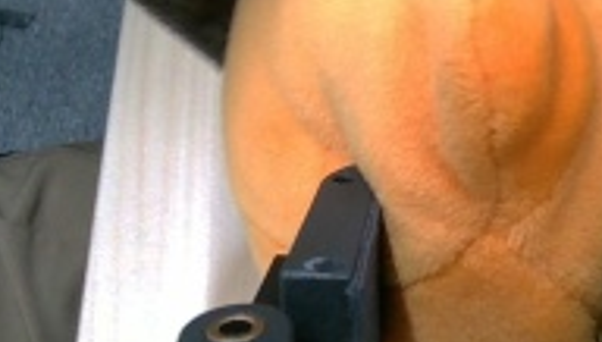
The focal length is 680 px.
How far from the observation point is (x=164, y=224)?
0.22 m

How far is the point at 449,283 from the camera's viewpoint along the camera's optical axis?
84 millimetres

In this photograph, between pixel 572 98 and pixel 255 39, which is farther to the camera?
pixel 255 39

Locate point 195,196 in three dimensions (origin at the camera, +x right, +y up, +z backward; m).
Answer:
(-0.031, -0.008, -0.223)

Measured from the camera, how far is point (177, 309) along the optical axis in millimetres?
201

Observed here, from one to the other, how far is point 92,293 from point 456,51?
15.9 cm

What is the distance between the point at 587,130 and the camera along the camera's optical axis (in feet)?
0.26

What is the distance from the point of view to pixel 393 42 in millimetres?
80

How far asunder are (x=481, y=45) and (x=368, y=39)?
0.01 m

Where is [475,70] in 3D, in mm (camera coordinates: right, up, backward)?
(19, 11, -74)

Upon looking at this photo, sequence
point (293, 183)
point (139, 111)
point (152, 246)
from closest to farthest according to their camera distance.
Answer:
point (293, 183)
point (152, 246)
point (139, 111)

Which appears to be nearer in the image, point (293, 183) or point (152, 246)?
point (293, 183)

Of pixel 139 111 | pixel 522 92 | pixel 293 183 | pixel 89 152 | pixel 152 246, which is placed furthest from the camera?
pixel 89 152

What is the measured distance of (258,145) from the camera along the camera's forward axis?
0.10 m

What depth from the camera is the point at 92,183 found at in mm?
339

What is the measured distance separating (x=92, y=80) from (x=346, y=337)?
47.41 inches

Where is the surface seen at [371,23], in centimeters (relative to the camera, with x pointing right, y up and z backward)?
(0.9, 1.8, -8.1)

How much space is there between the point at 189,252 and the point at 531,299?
142 mm

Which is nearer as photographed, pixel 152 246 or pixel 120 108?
pixel 152 246

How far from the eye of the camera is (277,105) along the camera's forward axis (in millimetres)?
95

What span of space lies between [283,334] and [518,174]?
0.03m

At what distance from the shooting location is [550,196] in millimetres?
80

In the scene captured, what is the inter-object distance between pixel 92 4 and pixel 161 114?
3.837 ft
